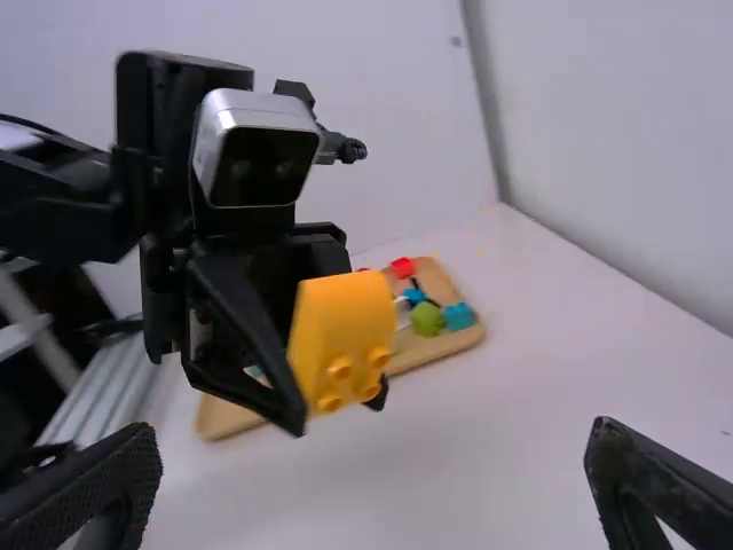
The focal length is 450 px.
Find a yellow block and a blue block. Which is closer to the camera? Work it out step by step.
Yellow block: pixel (345, 317), depth ≈ 14.2 cm
Blue block: pixel (414, 295), depth ≈ 61.1 cm
Compare the depths: 14.2 < 61.1
Closer: yellow block
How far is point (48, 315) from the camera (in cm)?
113.9
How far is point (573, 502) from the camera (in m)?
0.342
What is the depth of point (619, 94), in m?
0.504
